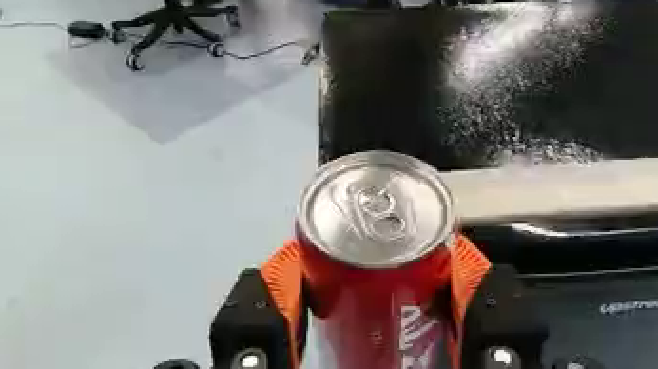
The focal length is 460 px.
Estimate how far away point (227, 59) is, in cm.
224.8
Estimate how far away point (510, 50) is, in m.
0.51
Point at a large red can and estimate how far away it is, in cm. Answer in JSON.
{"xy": [373, 217], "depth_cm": 16.2}
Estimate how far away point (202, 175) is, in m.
1.58
